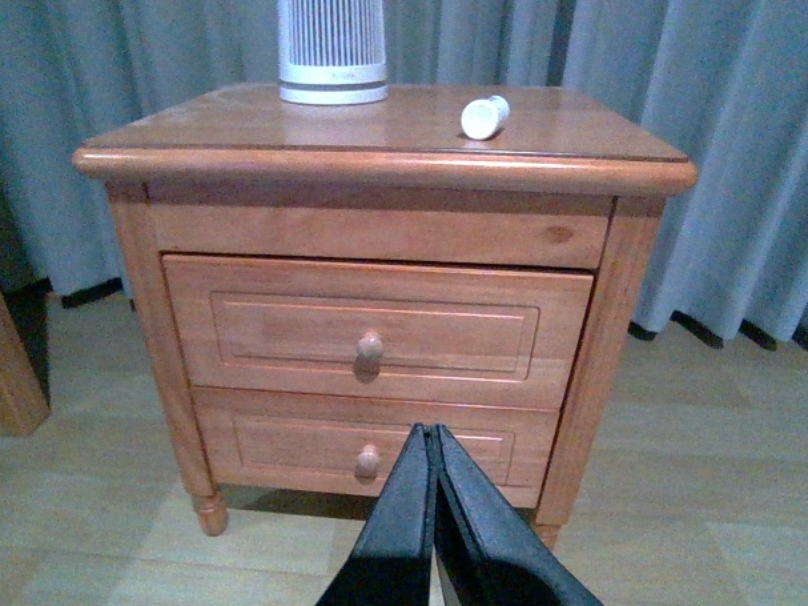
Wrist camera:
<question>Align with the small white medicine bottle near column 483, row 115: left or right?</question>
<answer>Going by the photo, right.</answer>
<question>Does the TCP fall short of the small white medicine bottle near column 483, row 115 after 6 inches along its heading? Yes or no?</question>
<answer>yes</answer>
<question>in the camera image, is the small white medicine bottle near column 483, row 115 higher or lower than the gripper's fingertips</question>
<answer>In the camera image, the small white medicine bottle near column 483, row 115 appears higher than the gripper's fingertips.</answer>
